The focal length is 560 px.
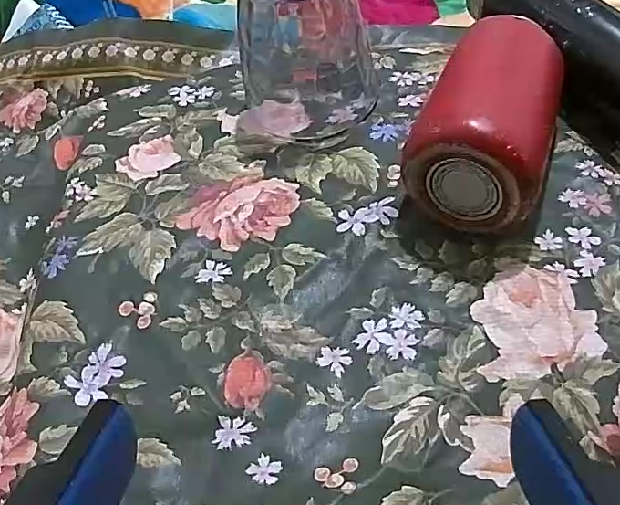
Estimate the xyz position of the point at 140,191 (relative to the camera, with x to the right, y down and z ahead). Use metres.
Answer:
(-0.085, -0.031, 0.271)

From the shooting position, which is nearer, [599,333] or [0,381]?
[599,333]

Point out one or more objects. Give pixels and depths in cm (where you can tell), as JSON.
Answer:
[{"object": "clear glass", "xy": [304, 55]}, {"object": "floral cloth", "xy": [232, 310], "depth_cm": 22.4}, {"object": "red flask", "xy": [482, 128], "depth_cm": 20.0}]

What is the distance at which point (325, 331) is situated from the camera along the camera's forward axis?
21.5cm

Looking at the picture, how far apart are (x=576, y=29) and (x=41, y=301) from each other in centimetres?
30.2

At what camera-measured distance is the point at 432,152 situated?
8.23 inches

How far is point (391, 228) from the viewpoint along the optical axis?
245 millimetres

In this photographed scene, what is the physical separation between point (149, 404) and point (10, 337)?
10.9 cm

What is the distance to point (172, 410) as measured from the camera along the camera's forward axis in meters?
0.20

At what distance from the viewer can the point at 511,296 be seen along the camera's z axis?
21.7cm

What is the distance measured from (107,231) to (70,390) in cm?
8.3

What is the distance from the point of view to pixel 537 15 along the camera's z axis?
278 mm

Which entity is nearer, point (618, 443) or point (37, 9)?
point (618, 443)

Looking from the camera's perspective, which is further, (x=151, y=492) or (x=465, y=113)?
(x=465, y=113)

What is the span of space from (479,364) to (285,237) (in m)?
0.10

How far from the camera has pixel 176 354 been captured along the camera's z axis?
212 mm

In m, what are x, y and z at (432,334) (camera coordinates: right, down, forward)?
(0.047, 0.031, 0.210)

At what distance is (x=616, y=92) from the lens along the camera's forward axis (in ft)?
0.82
